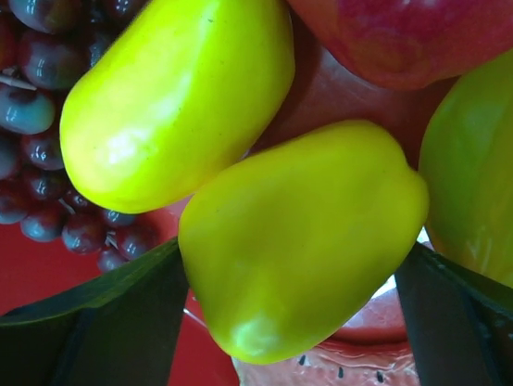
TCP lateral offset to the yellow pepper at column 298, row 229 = right by 0.2 centimeters
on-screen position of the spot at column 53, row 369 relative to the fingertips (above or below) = below
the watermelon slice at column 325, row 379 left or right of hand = right
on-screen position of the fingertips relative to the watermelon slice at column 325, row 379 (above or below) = above
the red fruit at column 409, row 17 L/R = right
